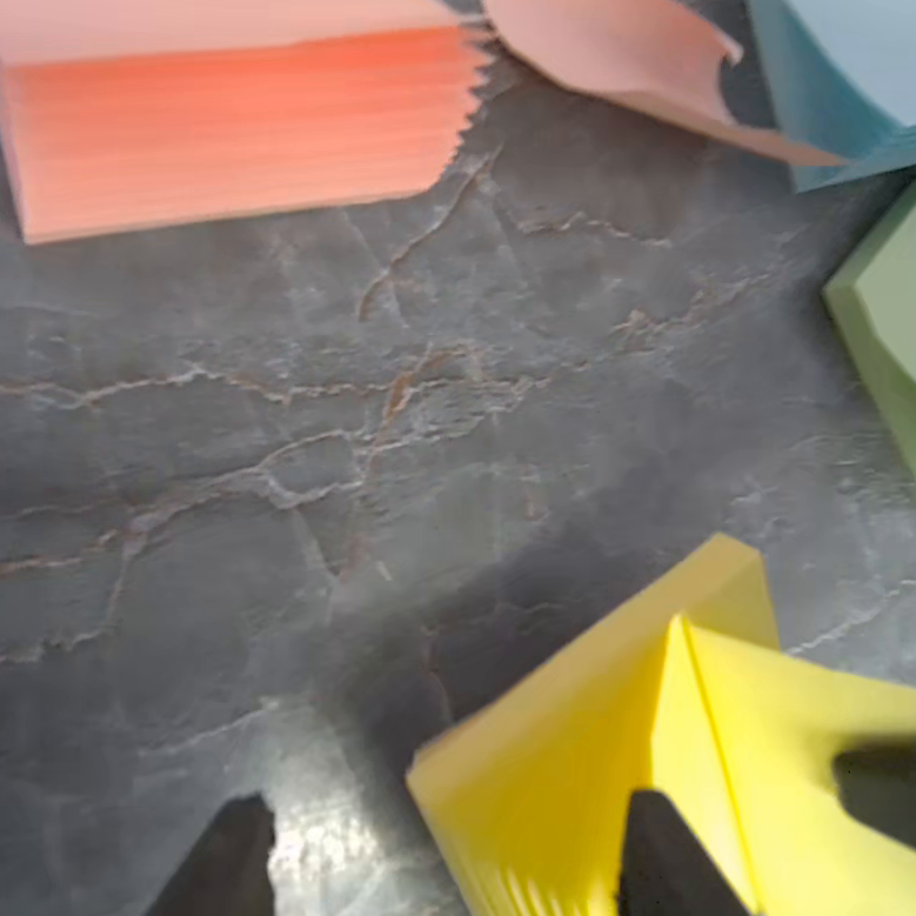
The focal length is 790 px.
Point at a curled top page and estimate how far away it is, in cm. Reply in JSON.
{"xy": [588, 26], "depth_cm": 19.2}
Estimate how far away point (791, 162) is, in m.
0.21
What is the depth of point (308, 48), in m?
0.12
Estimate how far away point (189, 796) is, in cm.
13.5
